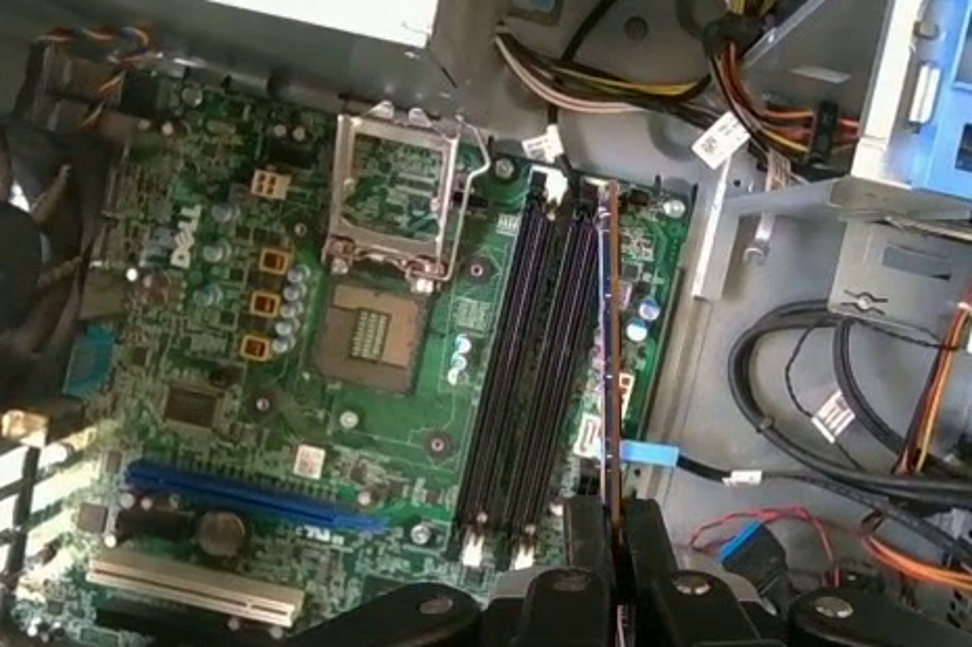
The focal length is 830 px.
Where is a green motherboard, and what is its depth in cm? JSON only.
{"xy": [278, 364], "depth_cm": 34.4}
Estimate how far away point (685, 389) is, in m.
0.36
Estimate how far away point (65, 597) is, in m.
0.35
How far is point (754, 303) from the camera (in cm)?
35.8
